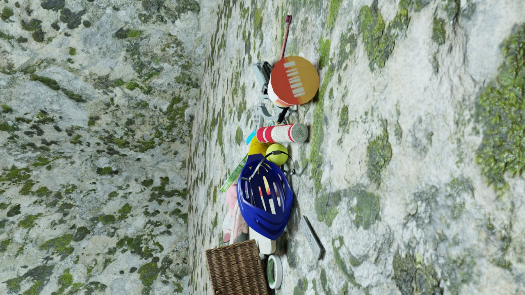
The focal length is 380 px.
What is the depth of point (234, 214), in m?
1.362
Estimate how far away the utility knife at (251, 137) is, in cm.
140.1
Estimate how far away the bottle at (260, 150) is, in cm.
119.3
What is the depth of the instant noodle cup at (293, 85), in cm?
99.2
